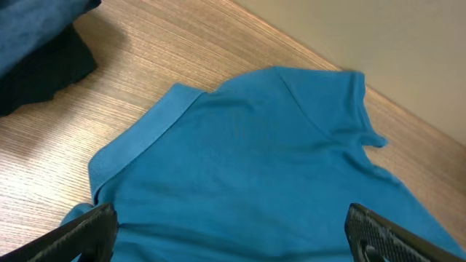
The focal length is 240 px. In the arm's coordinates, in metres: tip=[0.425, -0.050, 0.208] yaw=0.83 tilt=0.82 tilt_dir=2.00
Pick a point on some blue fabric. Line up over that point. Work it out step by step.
Blue fabric: at (234, 178)
Going straight down, the gripper lands at: (162, 203)
Error right in the picture ≈ 0.095 m
Error up in the picture ≈ 0.035 m
Picture right, in the arm's axes = (cos(yaw), sin(yaw)) = (cos(0.83), sin(0.83)) = (0.675, 0.738)
Picture up, in the arm's axes = (-sin(yaw), cos(yaw)) = (-0.738, 0.675)
Move = error right * picture right + error up * picture up = 0.095 * (0.675, 0.738) + 0.035 * (-0.738, 0.675) = (0.038, 0.094) m
Target = tip + move = (0.425, -0.050) + (0.038, 0.094) = (0.463, 0.044) m
Distance to move = sqrt(0.038^2 + 0.094^2) = 0.101 m
Already lined up (within 0.02 m)? 0.101 >= 0.02, so no
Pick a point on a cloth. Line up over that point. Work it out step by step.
Cloth: at (59, 64)
Going straight down, the gripper lands at: (162, 203)
Error right in the picture ≈ -0.126 m
Error up in the picture ≈ 0.144 m
Picture right, in the arm's axes = (cos(yaw), sin(yaw)) = (cos(0.83), sin(0.83)) = (0.675, 0.738)
Picture up, in the arm's axes = (-sin(yaw), cos(yaw)) = (-0.738, 0.675)
Move = error right * picture right + error up * picture up = -0.126 * (0.675, 0.738) + 0.144 * (-0.738, 0.675) = (-0.191, 0.004) m
Target = tip + move = (0.425, -0.050) + (-0.191, 0.004) = (0.234, -0.046) m
Distance to move = sqrt((-0.191)^2 + 0.004^2) = 0.191 m
Already lined up (within 0.02 m)? 0.191 >= 0.02, so no
